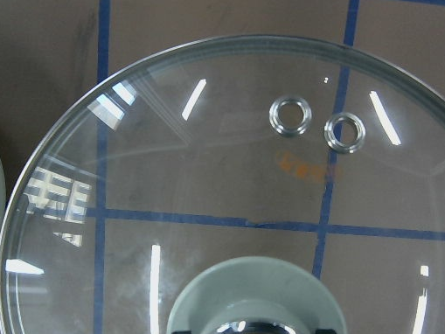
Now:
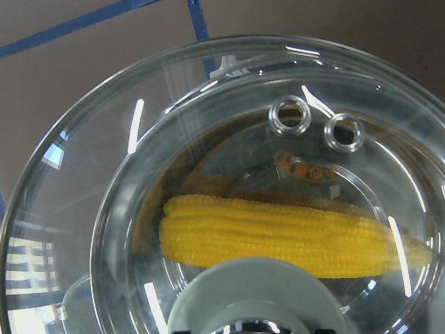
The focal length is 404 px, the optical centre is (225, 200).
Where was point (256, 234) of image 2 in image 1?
out of view
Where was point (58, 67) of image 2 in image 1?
out of view
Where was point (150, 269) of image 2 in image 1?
out of view
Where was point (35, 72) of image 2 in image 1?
out of view
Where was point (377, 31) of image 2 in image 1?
out of view
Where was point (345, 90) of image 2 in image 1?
out of view
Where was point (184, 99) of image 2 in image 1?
out of view
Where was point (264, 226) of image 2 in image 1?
out of view
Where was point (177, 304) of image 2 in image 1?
moved
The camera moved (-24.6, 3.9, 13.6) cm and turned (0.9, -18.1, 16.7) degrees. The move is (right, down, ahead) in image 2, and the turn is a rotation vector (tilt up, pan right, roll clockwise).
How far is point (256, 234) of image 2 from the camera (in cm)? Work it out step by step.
Same point in image 1: out of view, so can't triangulate
Depth by eye ≈ 25.9 cm
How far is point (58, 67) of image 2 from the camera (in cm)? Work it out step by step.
Same point in image 1: out of view, so can't triangulate
Depth by eye ≈ 35.7 cm
